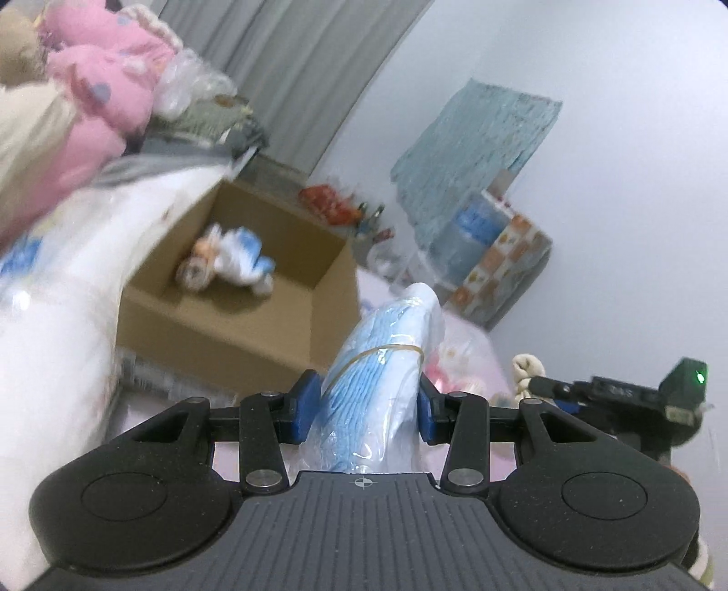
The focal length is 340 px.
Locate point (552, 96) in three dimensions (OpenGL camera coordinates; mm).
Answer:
(1005, 1072, -1368)

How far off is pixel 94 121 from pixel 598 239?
56.81 inches

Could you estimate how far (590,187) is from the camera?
3.546 ft

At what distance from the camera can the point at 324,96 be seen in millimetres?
2446

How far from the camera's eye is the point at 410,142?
2561 mm

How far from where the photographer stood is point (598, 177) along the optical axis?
105.5 cm

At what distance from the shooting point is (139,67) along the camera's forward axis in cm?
47.3

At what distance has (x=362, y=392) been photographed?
111mm

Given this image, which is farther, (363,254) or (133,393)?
(363,254)

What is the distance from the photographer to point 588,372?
89.7 cm

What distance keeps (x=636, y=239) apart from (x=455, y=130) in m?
1.583

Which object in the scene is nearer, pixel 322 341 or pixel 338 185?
pixel 322 341

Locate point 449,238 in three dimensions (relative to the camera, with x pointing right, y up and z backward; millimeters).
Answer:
(372, 255, -1411)

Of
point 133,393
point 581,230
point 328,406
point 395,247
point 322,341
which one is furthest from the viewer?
point 395,247

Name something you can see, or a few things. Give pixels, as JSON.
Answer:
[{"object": "open cardboard box", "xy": [219, 318]}]

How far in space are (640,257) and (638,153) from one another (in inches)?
17.60

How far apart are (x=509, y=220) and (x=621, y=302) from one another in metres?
0.554

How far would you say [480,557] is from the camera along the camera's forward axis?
38 mm
